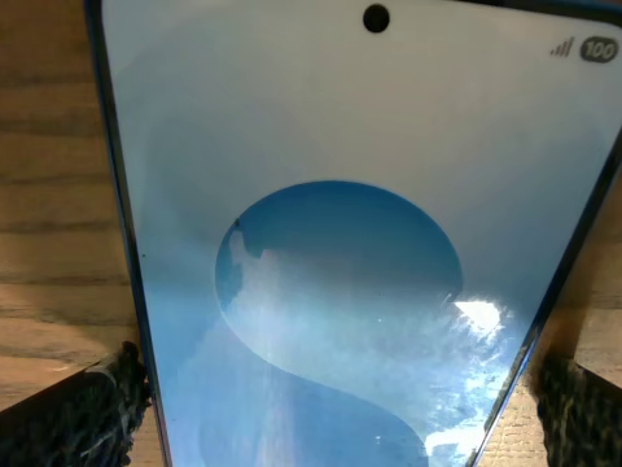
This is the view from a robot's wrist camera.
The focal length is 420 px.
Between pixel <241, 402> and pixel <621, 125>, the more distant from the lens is pixel <241, 402>.
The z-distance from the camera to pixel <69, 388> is 80 millimetres.
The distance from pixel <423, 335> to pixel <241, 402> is 43 millimetres.
